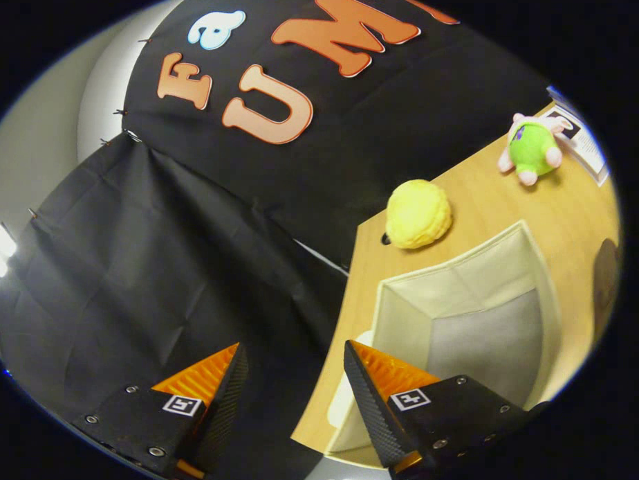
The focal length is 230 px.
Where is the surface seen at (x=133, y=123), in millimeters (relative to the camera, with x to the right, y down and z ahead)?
(-918, -719, 706)

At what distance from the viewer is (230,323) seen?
675mm

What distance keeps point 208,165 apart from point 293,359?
99.0 centimetres

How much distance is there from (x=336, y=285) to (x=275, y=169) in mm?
630

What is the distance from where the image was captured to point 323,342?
0.865 metres

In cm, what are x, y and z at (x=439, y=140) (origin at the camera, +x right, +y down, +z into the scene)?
(36.3, -33.6, 54.0)

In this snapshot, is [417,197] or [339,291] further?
[339,291]

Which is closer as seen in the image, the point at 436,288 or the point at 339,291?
the point at 436,288

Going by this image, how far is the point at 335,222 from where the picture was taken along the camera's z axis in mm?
937

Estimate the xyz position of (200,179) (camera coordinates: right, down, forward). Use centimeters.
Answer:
(-50.5, -30.7, 85.0)

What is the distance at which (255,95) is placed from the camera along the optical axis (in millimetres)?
572

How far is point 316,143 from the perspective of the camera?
0.678m

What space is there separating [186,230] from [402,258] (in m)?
0.729

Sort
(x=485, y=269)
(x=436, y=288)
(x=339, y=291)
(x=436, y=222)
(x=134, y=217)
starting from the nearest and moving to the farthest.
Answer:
(x=485, y=269) → (x=436, y=288) → (x=436, y=222) → (x=134, y=217) → (x=339, y=291)

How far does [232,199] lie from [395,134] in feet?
2.254

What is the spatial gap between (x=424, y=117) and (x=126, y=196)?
43.48 inches

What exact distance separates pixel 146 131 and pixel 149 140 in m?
0.062

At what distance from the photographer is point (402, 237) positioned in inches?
18.08

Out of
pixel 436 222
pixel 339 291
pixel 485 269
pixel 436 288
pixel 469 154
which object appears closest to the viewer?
pixel 485 269

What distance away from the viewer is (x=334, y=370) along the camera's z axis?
1.447 feet

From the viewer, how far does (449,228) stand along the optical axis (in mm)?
446

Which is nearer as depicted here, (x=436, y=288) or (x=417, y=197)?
(x=436, y=288)

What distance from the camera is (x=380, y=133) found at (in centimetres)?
59.1
